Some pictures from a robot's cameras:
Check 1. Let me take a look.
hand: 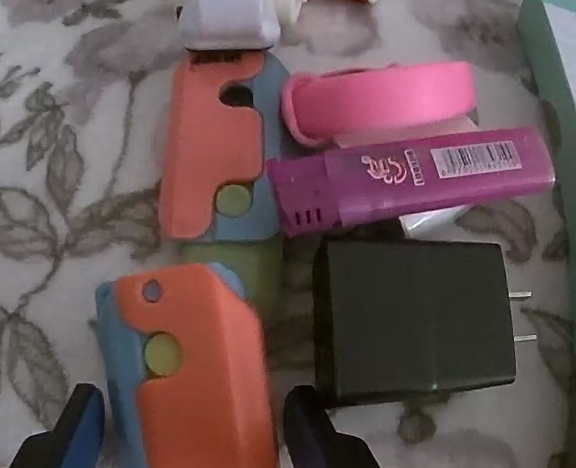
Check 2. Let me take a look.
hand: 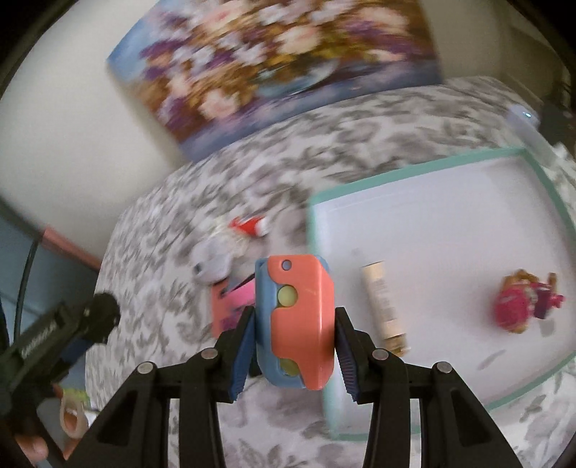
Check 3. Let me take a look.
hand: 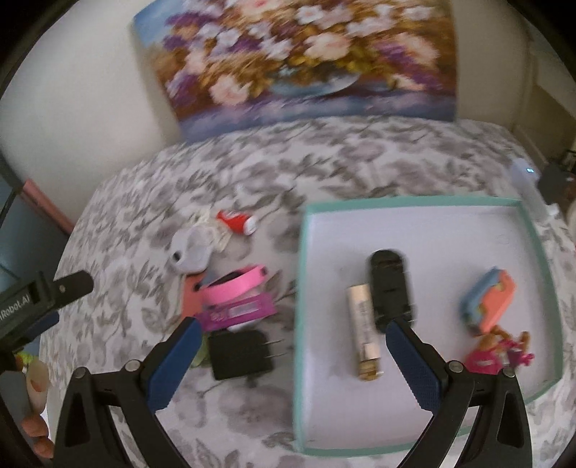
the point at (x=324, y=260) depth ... 0.225 m.
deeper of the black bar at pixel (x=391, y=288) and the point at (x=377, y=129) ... The point at (x=377, y=129).
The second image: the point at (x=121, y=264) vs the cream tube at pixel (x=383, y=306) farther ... The point at (x=121, y=264).
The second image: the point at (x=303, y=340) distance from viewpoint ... 0.096 m.
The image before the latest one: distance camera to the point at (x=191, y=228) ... 0.365 m.
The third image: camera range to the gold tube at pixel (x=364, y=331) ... 0.164 m.
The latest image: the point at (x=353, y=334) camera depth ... 0.184 m.
